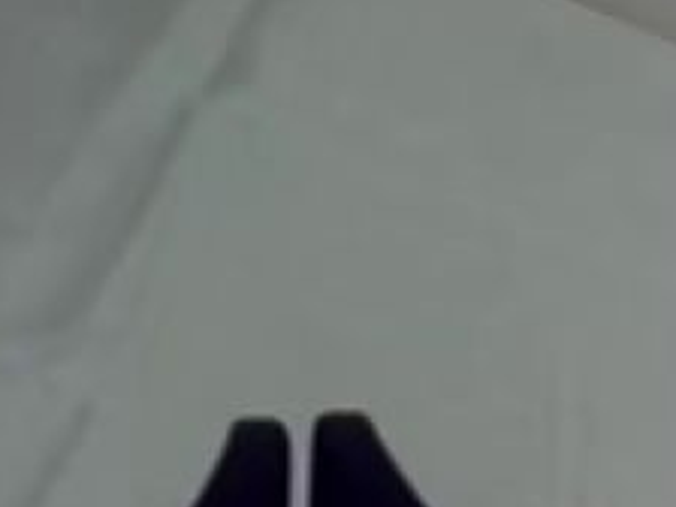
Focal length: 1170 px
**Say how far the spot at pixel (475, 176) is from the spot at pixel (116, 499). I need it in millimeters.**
approx. 241 millimeters

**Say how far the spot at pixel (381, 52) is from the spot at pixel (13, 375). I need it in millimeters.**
approx. 273 millimeters

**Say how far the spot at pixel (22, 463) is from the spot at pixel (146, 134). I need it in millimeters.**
approx. 167 millimeters

